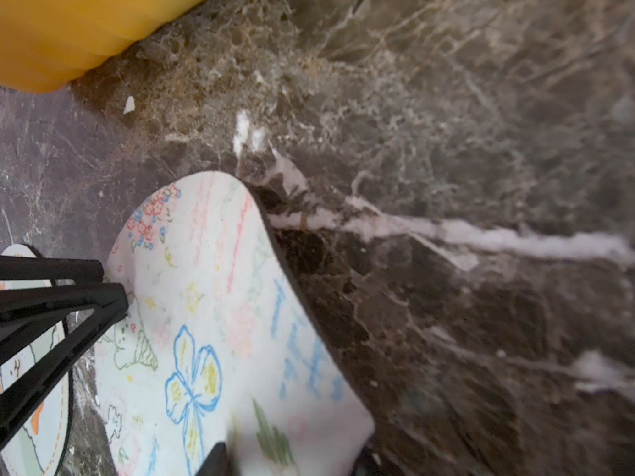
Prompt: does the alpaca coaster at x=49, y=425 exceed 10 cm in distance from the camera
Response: Yes.

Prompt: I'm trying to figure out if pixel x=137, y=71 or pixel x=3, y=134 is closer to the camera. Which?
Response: pixel x=137, y=71

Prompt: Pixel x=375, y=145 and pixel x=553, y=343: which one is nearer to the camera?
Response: pixel x=553, y=343

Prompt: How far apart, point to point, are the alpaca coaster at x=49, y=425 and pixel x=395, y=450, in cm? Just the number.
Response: 23.9

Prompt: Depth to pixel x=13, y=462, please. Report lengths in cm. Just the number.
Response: 22.2

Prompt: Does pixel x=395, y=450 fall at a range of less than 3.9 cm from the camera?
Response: No.

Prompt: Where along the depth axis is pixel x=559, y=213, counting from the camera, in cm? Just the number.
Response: 7.9

